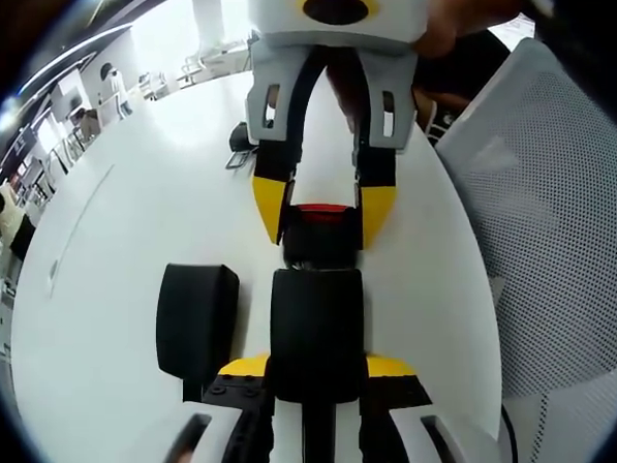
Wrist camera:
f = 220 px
Operator: From the camera, how far is the point at (251, 338)? No need to be exact.
Robot: 124 mm
Operator: In terms of distance to the camera, which is greater: the point at (466, 252) or the point at (237, 132)?
Robot: the point at (237, 132)
Operator: Which sits closer to the camera, the point at (269, 279) or the point at (342, 167), in this frame?
Robot: the point at (269, 279)
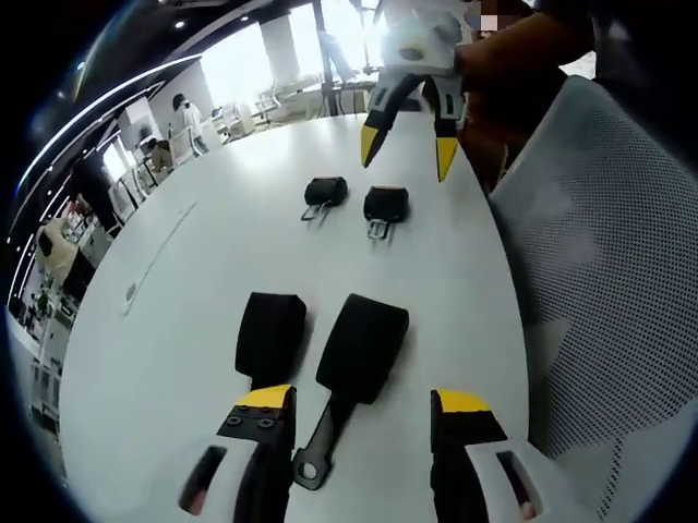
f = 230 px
Operator: From the camera, how far is the point at (181, 311)? No need to be exact.
Robot: 221 mm
Operator: In terms of distance to the camera, which is greater: the point at (353, 361) or the point at (288, 304)?
Robot: the point at (288, 304)
Operator: Which sits closer to the camera, the point at (264, 301) or the point at (265, 98), in this frame?
Robot: the point at (264, 301)
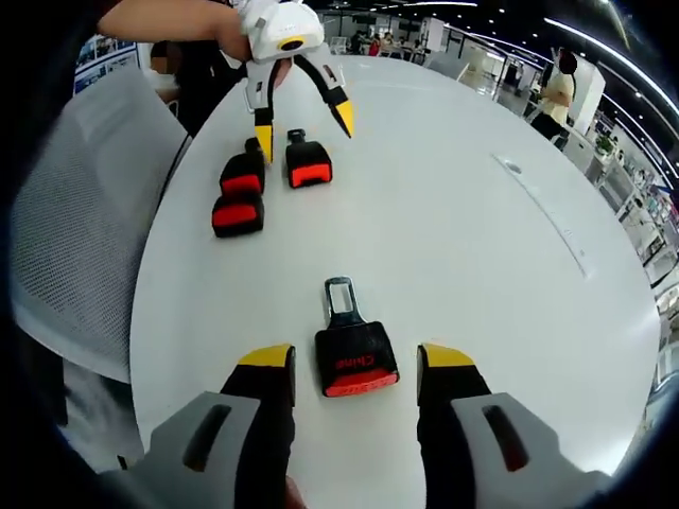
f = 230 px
Operator: From the camera, how far is the point at (317, 381)? No need to be exact.
Robot: 146 mm
Operator: In terms of distance to the camera, which is greater: the point at (390, 81) or the point at (402, 440)?
Robot: the point at (390, 81)
Operator: Which sits closer to the camera, the point at (326, 154) or the point at (367, 344), in this frame?
Robot: the point at (367, 344)
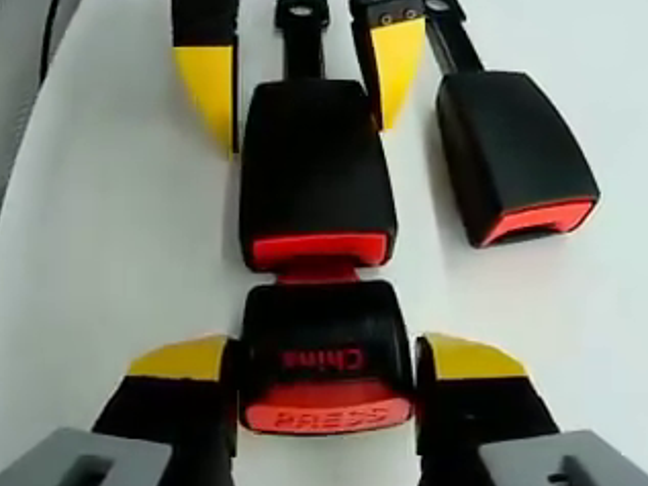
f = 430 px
Operator: From the camera, how far is the point at (297, 431)? No need to be exact.
Robot: 116 mm
Operator: In terms of distance to the camera, which is greater: the point at (274, 109) or the point at (528, 391)?
Robot: the point at (274, 109)
Operator: Which sits closer to the camera, the point at (403, 64) or the point at (395, 148), in this frame?
Robot: the point at (403, 64)
